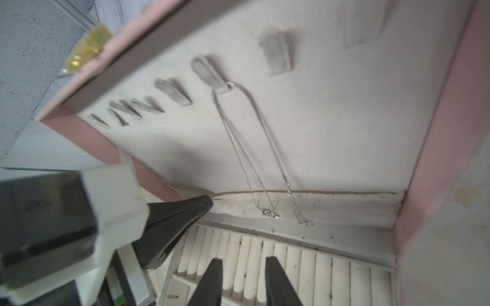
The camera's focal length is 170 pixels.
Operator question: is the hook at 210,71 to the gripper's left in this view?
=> yes
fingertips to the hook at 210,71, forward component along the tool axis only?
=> 0.016m
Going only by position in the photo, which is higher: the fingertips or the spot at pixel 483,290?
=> the fingertips
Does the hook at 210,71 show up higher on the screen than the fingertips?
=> yes
